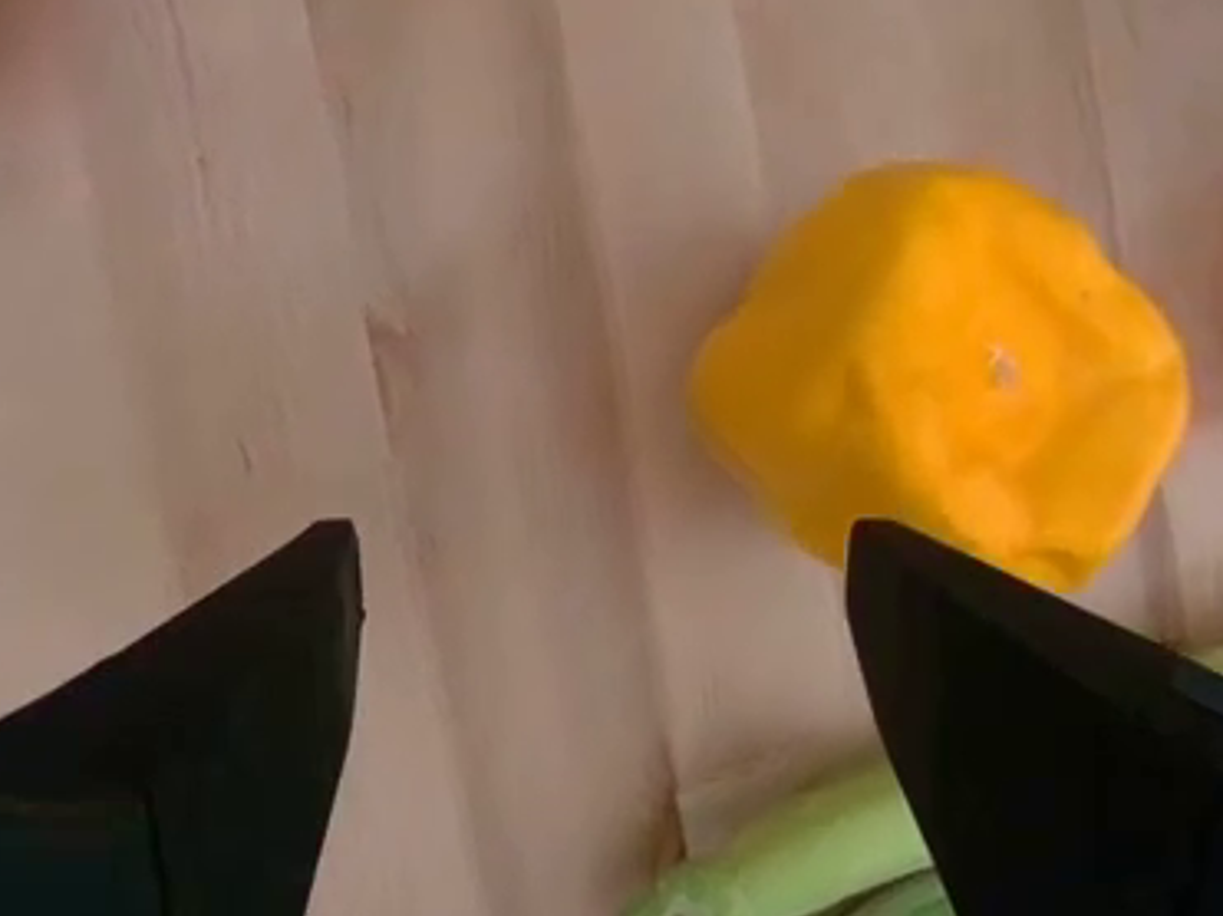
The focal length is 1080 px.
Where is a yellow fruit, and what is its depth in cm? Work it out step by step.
Location: (941, 367)
Endpoints: (790, 231), (1112, 552)
Apparent size = √((1112 - 790)² + (552 - 231)²) = 455 px
Actual size ≈ 7.5 cm
Depth = focal length × actual size / apparent size = 1080 × 7.5 / 455 = 17.8 cm
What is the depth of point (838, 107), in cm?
24.3
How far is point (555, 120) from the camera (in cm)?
22.6
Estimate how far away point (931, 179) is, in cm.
17.4
